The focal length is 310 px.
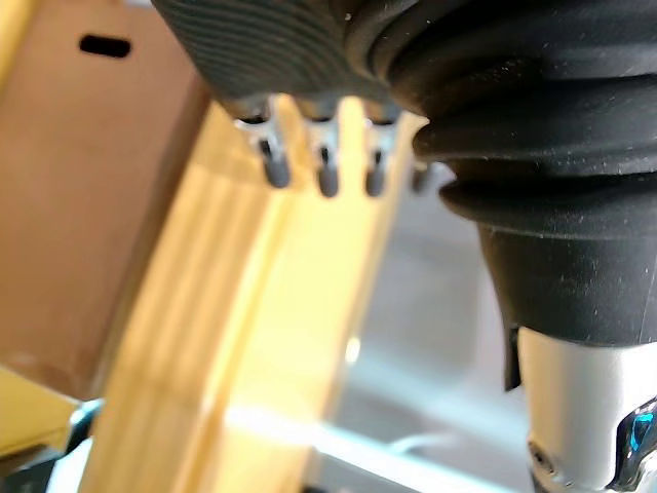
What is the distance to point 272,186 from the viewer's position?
0.148m

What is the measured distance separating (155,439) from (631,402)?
0.576ft

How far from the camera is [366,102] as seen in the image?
0.107 m

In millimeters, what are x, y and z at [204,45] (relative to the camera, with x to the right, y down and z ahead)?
(-34, -54, 80)

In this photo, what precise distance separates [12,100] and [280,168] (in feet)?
1.610

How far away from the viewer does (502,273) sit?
61mm

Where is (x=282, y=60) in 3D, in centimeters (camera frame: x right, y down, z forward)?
(-1.5, -5.2, 8.4)

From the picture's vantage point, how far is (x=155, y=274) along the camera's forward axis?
15.4 centimetres

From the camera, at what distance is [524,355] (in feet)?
0.203

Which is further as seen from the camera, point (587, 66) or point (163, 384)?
point (163, 384)

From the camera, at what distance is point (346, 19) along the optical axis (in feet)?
0.217

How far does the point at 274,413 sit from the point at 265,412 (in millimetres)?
25

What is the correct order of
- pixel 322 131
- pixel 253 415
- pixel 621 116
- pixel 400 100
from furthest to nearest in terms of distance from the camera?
pixel 253 415 → pixel 322 131 → pixel 400 100 → pixel 621 116

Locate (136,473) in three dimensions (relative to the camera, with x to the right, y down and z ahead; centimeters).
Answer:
(-9.6, 10.3, 14.6)

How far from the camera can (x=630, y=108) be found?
42 mm

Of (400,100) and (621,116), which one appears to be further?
(400,100)

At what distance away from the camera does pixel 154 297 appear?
0.152 metres

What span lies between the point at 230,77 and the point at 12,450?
798mm

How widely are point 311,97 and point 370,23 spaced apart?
4.4 centimetres

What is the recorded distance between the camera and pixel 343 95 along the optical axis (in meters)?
0.100

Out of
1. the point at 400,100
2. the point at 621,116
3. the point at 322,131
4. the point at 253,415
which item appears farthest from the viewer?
the point at 253,415

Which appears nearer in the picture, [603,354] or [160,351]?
[603,354]
